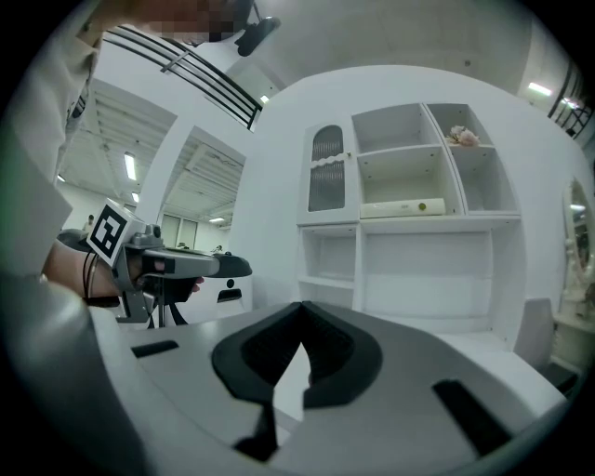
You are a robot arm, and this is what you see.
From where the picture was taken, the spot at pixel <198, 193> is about 3.404 m away.
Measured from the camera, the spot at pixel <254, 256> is 1.212 m away.
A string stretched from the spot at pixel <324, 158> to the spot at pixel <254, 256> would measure 0.965 m.
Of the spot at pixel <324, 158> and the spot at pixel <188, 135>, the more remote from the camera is the spot at pixel <188, 135>.
